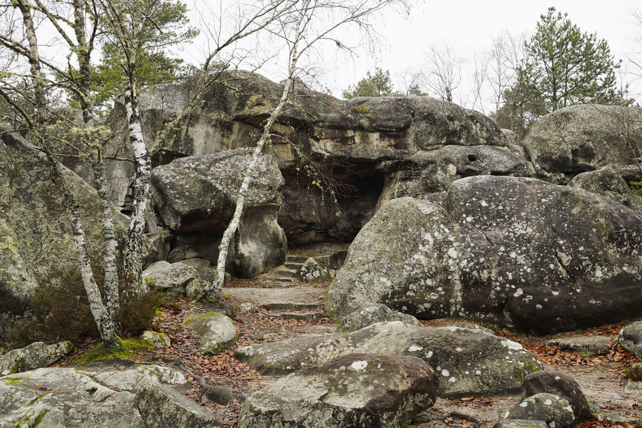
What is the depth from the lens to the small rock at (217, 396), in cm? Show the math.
Edges: (204, 395), (233, 395)
Actual span parallel to the image plane ≈ 35.8 cm
Span in pixels = 233 − 204 = 29 px
Focal length ≈ 420 px
Distance = focal length × actual span ÷ span in pixels = 420 × 35.8 ÷ 29 = 518.5 cm
